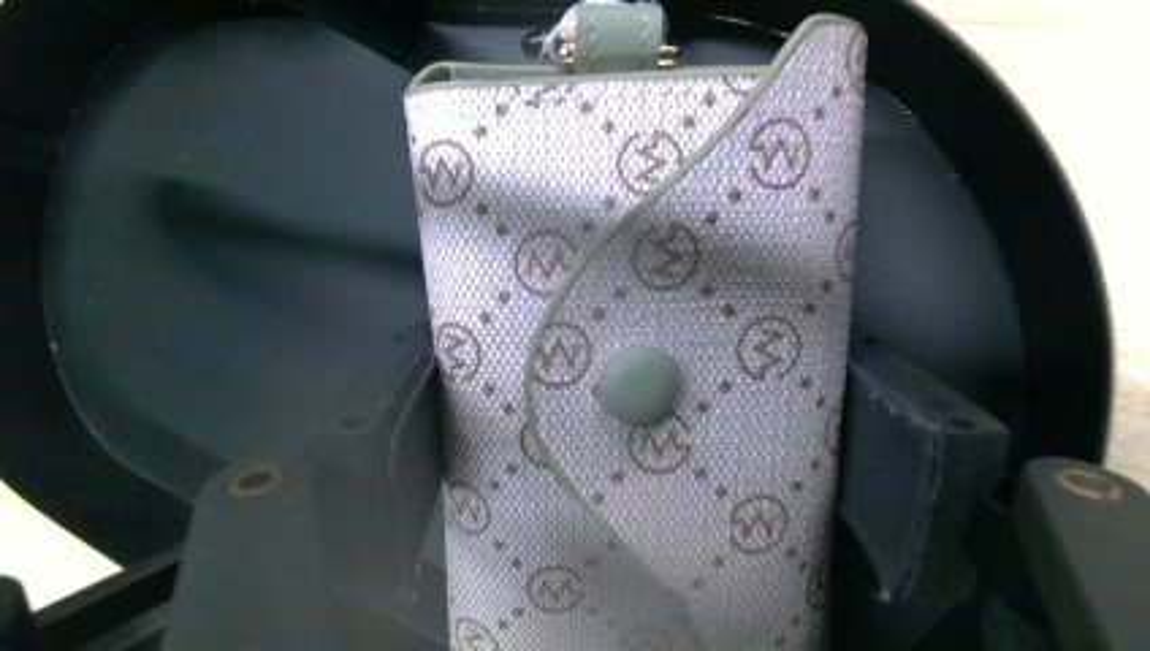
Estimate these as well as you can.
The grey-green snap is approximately 1.1 centimeters in width.
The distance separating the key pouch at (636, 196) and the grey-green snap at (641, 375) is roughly 2.3 centimeters.
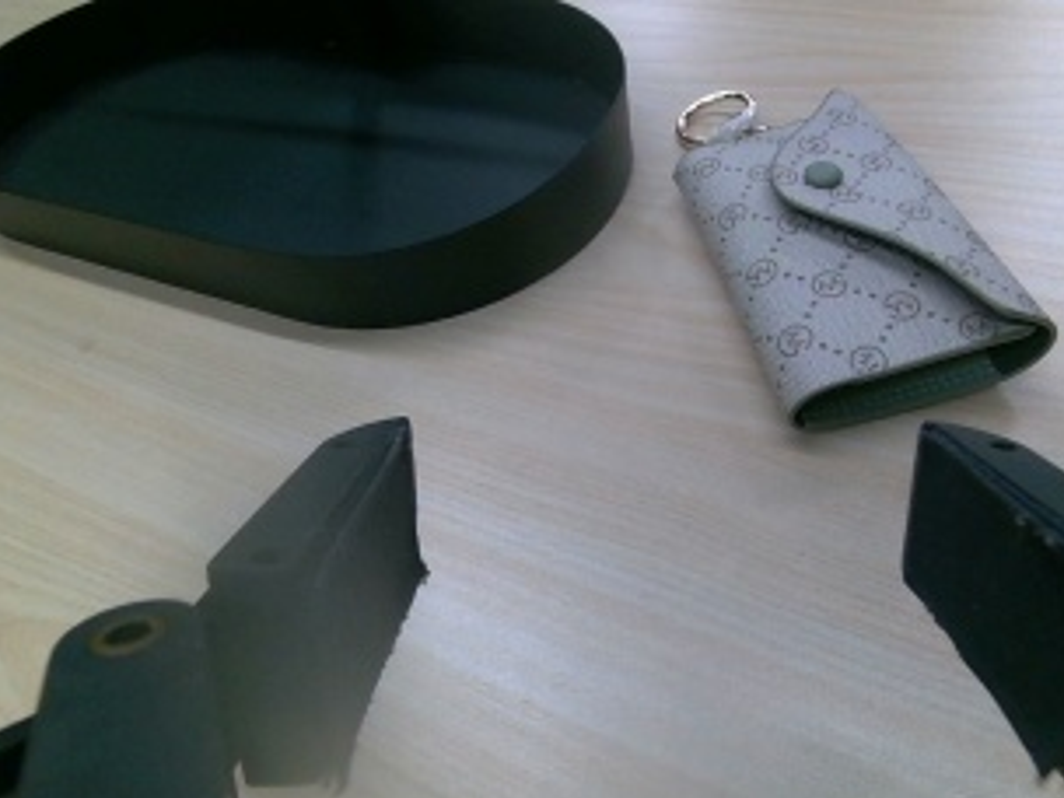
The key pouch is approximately 5.9 centimeters in width.
